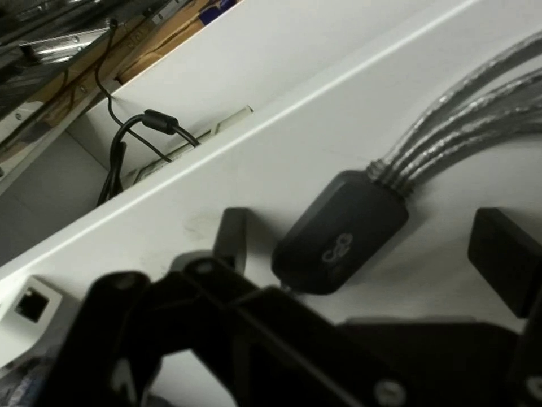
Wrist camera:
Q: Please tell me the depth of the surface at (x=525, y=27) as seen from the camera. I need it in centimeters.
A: 12.7 cm
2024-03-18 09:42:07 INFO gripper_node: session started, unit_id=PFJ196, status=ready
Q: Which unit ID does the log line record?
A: The log line records the unit ID PFJ196.
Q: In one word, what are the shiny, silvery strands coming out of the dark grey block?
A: Cables
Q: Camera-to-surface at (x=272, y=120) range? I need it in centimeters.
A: 14.7 cm
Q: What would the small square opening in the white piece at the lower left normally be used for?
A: Plugging in a cable
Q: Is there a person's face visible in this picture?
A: No, there is no face in view.
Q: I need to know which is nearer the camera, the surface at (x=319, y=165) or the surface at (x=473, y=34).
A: the surface at (x=473, y=34)
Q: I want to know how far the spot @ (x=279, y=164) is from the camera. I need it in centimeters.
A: 15.5 cm
